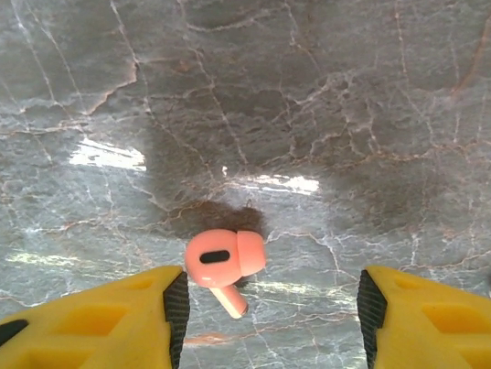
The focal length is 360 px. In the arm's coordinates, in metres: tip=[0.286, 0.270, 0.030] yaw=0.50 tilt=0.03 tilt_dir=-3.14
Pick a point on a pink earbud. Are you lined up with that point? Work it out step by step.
Pink earbud: pixel (219, 256)
Spot straight below the gripper: (274, 245)
Gap right in the image ≈ -0.013 m
Gap up in the image ≈ 0.005 m (as if seen from straight overhead; perspective puts the point's pixel below the landing spot)
Image right, in the arm's axes = (cos(yaw), sin(yaw)) = (cos(0.50), sin(0.50)) = (0.878, 0.479)
Image up, in the arm's axes = (-sin(yaw), cos(yaw)) = (-0.479, 0.878)
Move = gap right × image right + gap up × image up = -0.013 × (0.878, 0.479) + 0.005 × (-0.479, 0.878) = (-0.014, -0.002) m
Goal = tip + move = (0.286, 0.270) + (-0.014, -0.002) = (0.272, 0.268) m
Distance to move = √((-0.014)² + (-0.002)²) = 0.014 m
Lined up (within 0.02 m)? 0.014 < 0.02, so yes
